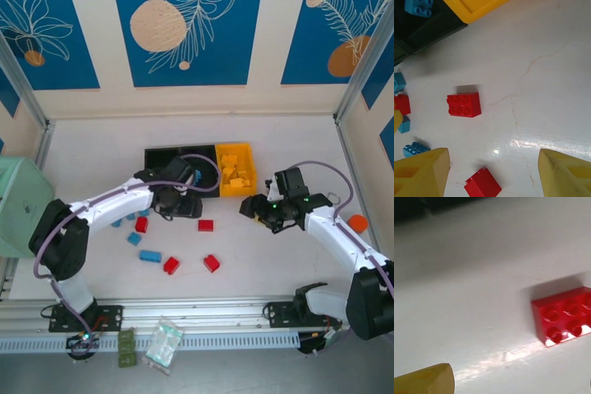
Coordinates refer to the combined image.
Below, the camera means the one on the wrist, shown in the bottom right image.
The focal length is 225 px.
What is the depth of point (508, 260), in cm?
16.2
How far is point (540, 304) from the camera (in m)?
0.161
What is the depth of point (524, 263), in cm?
16.6
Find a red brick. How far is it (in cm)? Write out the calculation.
Pixel: (568, 316)
Opposite edges: (561, 292), (574, 338)
Size in the image = √((574 - 561)² + (338 - 292)²) = 48 px
Actual size ≈ 3.6 cm
Depth = focal length × actual size / size in the image = 225 × 3.6 / 48 = 16.9 cm
